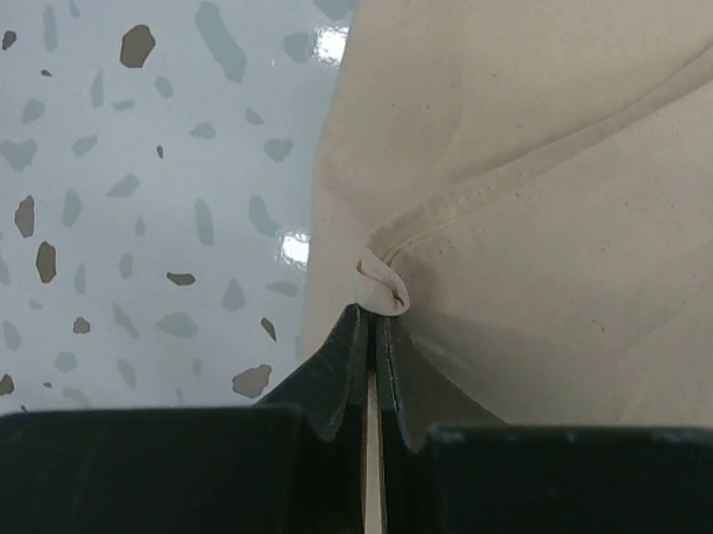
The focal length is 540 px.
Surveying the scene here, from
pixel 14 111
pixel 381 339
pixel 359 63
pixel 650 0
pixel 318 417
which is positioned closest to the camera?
pixel 318 417

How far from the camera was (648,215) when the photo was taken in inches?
6.02

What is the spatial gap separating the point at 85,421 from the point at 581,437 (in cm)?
3.1

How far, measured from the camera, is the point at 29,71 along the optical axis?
0.23 metres

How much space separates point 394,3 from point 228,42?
6.7 centimetres

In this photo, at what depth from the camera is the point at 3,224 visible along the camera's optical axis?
0.26 m

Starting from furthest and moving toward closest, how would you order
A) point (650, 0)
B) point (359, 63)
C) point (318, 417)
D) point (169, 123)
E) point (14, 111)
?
point (14, 111) > point (169, 123) > point (359, 63) > point (650, 0) > point (318, 417)

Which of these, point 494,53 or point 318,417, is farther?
point 494,53

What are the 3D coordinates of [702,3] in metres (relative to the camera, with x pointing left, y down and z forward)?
(-0.095, -0.073, 0.141)

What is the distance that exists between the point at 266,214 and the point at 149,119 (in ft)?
0.21

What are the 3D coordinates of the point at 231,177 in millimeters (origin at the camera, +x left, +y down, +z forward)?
(49, -35, 213)

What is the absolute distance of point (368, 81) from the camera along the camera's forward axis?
0.580ft

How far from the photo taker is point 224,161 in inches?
8.38

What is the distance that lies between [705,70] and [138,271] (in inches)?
8.79

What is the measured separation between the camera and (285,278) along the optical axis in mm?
216

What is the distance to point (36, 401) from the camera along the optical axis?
0.28 m

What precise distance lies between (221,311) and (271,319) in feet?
0.08

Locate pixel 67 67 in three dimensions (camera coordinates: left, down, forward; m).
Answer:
(0.122, -0.084, 0.227)

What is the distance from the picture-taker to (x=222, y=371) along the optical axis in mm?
237

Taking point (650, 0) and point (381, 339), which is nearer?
point (381, 339)

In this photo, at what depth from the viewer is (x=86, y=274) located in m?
0.25

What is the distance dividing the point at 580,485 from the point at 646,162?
5.75 inches

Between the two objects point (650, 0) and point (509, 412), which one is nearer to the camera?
point (650, 0)
